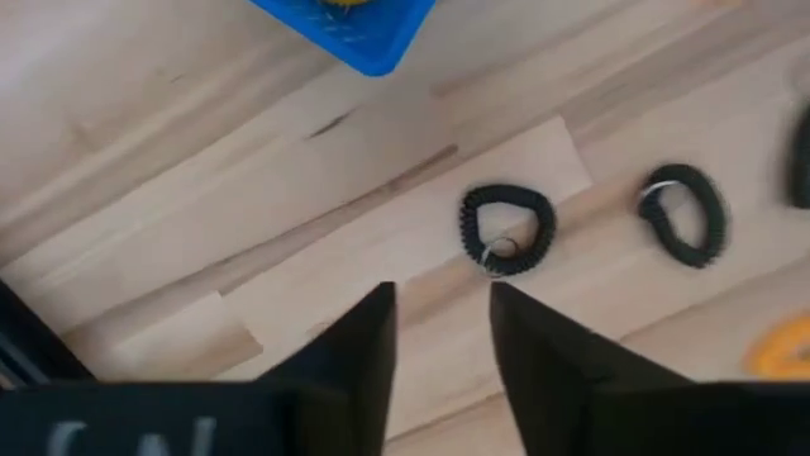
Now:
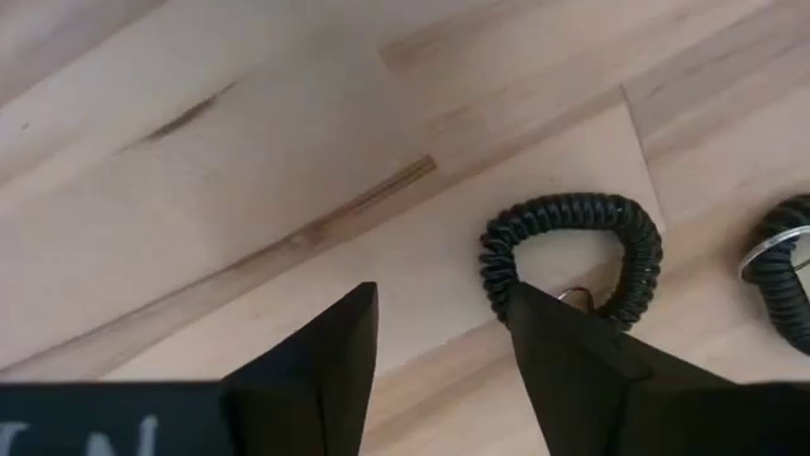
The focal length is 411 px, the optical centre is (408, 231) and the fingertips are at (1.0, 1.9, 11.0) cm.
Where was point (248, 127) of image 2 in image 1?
[361, 130]
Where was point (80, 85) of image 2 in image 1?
[282, 111]
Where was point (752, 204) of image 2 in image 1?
[642, 170]
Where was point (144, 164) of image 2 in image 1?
[307, 150]
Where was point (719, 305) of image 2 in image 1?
[629, 234]
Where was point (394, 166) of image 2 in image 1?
[434, 149]
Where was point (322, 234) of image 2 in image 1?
[396, 186]
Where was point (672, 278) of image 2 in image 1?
[596, 215]
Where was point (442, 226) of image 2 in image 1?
[455, 185]
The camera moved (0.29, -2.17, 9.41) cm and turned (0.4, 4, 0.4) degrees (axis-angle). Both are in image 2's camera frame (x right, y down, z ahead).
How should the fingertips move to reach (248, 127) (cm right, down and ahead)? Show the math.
In image 1: (361, 130)
Lens distortion: small
With the camera's turn undone = (361, 130) rotated by (-0.4, -4, -0.4) degrees = (331, 132)
Shift in x = 331 - 248 = 83 px
Pixels from centre = 331 - 408 = -77 px
Depth = (focal length * move right - pixels from centre * move ahead) / shift = (411 * 0.29 - (-77) * 9.41) / 83 = (119.19 - (-724.57)) / 83 = 843.76 / 83 = 10.2 cm
Right of the camera = (x - centre x) * depth / focal length = (248 - 408) * 10.2 / 411 = -4.0 cm
Down from the camera = (y - centre y) * depth / focal length = (127 - 231) * 10.2 / 411 = -2.6 cm
Offset = (right, down, depth) - fingertips = (-4.0, -2.6, 10.2) - (1.0, 1.9, 11.0) = (-5.0, -4.5, -0.8) cm
Between the fingers? no
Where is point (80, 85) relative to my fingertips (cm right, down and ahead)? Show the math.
In image 1: (282, 111)
Lens distortion: small
With the camera's turn undone = (282, 111) rotated by (-0.4, -4, -0.4) degrees = (249, 112)
Shift in x = 249 - 80 = 169 px
Pixels from centre = 249 - 408 = -159 px
Depth = (focal length * move right - pixels from centre * move ahead) / shift = (411 * 0.29 - (-159) * 9.41) / 169 = (119.19 - (-1496.19)) / 169 = 1615.38 / 169 = 9.6 cm
Right of the camera ~ -7.8 cm
Down from the camera ~ -3.5 cm
Offset = (right, down, depth) - fingertips = (-7.8, -3.5, 9.6) - (1.0, 1.9, 11.0) = (-8.8, -5.4, -1.4) cm
Between the fingers? no
